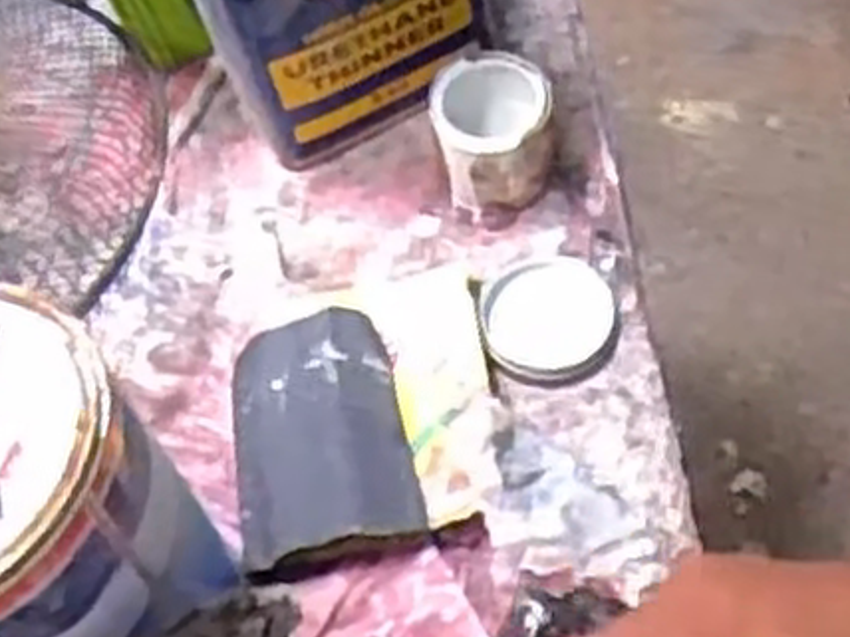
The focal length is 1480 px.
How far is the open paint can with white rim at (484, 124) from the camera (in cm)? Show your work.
Endpoints: (489, 51), (489, 214)
Real size ≈ 9.9 cm
Size in the image = 214 - 51 = 163 px
Distance from the camera = focal length × real size / size in the image = 1480 × 9.9 / 163 = 89.9 cm
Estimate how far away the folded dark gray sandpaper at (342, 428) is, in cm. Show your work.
Endpoints: (326, 307), (326, 568)
Real size ≈ 14.1 cm
Size in the image = 568 - 307 = 261 px
Distance from the camera = focal length × real size / size in the image = 1480 × 14.1 / 261 = 80.0 cm
